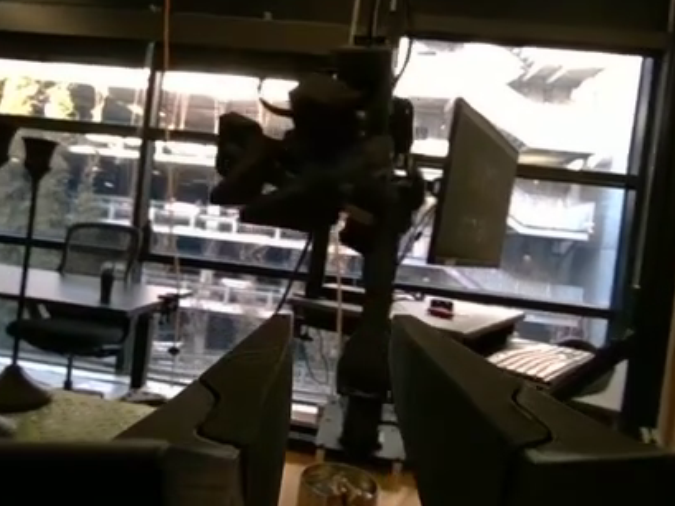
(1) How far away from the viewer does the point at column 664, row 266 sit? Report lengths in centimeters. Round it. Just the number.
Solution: 70
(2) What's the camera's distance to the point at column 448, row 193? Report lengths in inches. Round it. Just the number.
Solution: 46
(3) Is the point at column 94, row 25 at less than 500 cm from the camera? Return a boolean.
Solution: True
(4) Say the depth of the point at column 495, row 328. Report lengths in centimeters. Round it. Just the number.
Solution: 135
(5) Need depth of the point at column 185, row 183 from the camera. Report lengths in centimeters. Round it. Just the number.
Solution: 322
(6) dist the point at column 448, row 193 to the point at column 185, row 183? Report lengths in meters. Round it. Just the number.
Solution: 2.39
